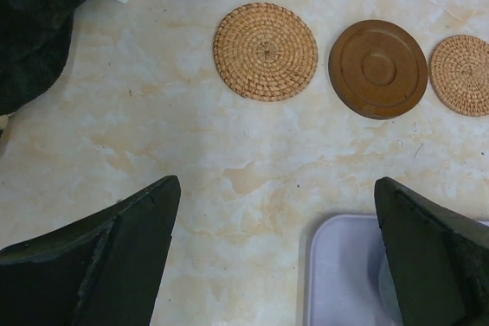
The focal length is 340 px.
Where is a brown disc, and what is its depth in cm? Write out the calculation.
Pixel: (377, 63)
Opposite edges: (355, 24), (400, 114)
Size in the image = sqrt((400 - 355)^2 + (114 - 24)^2) = 101 px
Actual size: about 10.7 cm
Depth = focal length * actual size / size in the image = 340 * 10.7 / 101 = 36.0 cm
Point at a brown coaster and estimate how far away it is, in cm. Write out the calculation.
Pixel: (264, 46)
Opposite edges: (214, 51), (317, 51)
Size in the image = 317 - 214 = 103 px
Actual size: about 10.6 cm
Depth = focal length * actual size / size in the image = 340 * 10.6 / 103 = 35.0 cm
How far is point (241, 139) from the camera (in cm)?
32.6
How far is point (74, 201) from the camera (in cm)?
29.1
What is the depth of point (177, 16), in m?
0.34
